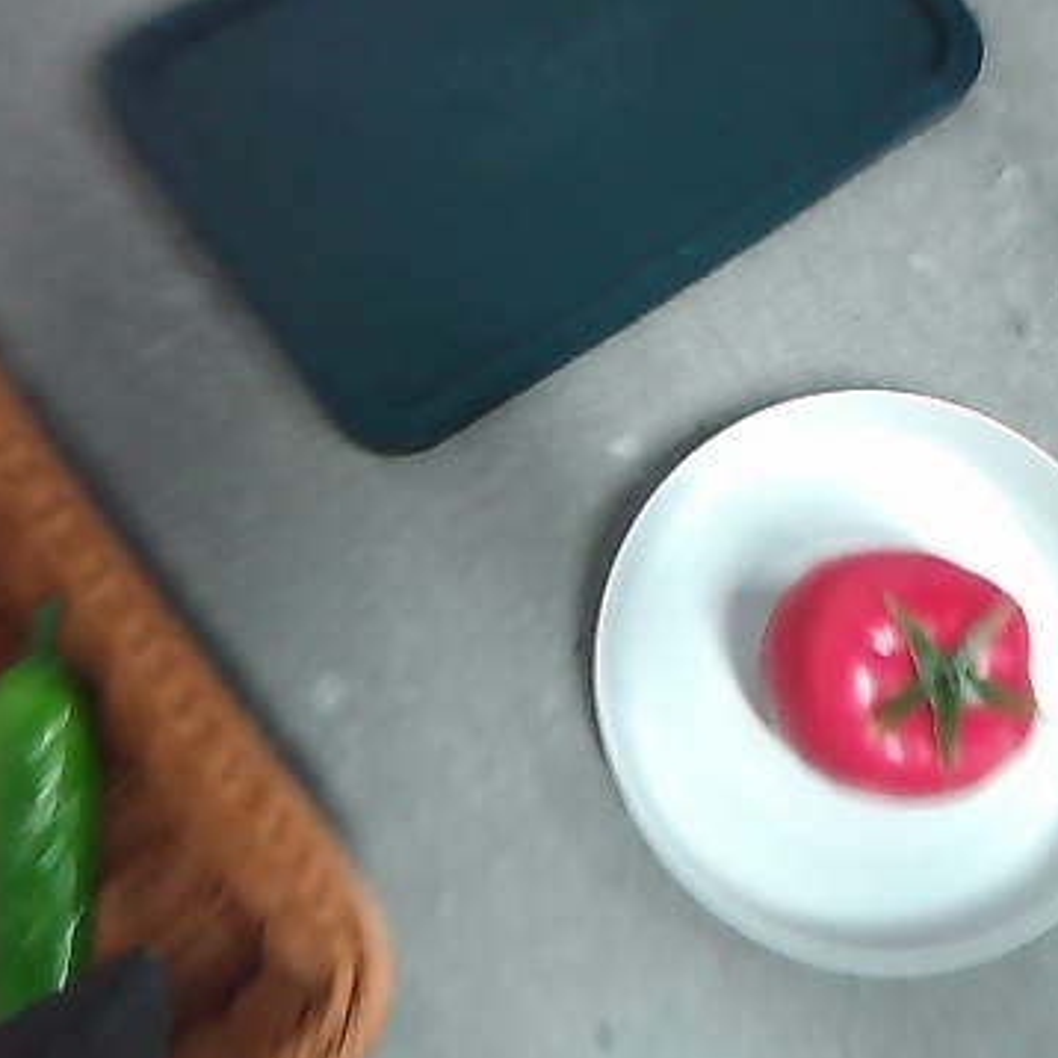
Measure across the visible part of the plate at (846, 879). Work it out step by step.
Physical size ≈ 18.8 cm
Opposite edges: (880, 391), (880, 973)
Apparent size = 973 - 391 = 582 px
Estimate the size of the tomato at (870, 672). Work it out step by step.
Physical size ≈ 7.5 cm
Opposite edges: (763, 672), (1026, 672)
Apparent size = 1026 - 763 = 263 px
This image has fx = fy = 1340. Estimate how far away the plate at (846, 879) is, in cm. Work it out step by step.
Distance = focal length * physical size / apparent size = 1340 * 18.8 / 582 = 43.3 cm
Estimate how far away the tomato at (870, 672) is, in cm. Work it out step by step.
Distance = focal length * physical size / apparent size = 1340 * 7.5 / 263 = 38.2 cm
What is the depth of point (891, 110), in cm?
47.1
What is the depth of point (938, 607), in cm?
38.0
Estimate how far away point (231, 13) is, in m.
0.44
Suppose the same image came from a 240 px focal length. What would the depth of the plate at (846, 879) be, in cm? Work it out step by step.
Distance = focal length * physical size / apparent size = 240 * 18.8 / 582 = 7.8 cm
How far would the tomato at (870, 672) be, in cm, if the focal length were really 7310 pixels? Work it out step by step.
Distance = focal length * physical size / apparent size = 7310 * 7.5 / 263 = 208.5 cm
